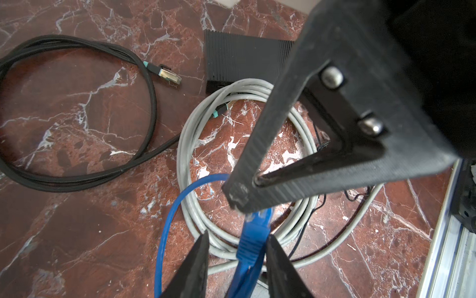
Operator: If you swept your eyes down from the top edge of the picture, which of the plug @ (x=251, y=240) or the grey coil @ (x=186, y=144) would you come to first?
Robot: The grey coil
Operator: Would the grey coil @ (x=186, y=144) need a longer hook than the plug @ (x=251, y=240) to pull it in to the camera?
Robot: Yes
